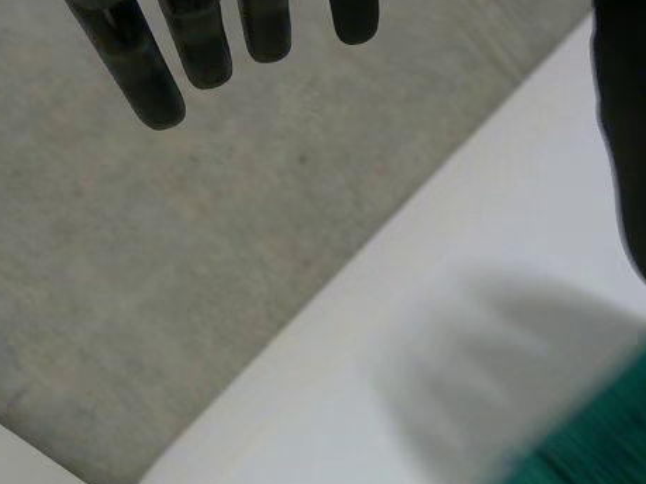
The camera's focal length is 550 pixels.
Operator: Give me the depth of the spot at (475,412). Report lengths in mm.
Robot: 219 millimeters
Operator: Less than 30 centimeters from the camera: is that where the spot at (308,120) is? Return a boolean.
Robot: false
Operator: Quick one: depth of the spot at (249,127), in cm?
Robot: 50.6 centimeters
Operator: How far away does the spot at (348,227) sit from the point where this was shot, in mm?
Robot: 532 millimeters
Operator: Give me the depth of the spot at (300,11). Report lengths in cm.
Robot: 49.4 centimeters
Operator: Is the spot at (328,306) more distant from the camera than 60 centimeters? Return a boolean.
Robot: false
